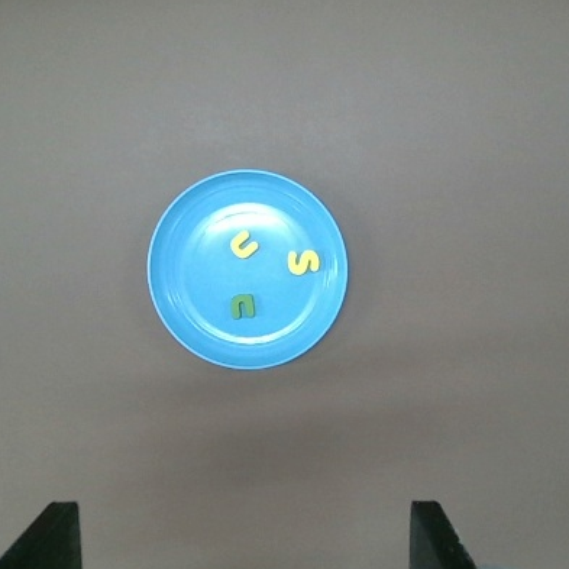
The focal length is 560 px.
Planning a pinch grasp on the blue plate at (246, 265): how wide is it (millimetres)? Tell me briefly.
Measured across, the blue plate at (246, 265) comes to 196 mm.
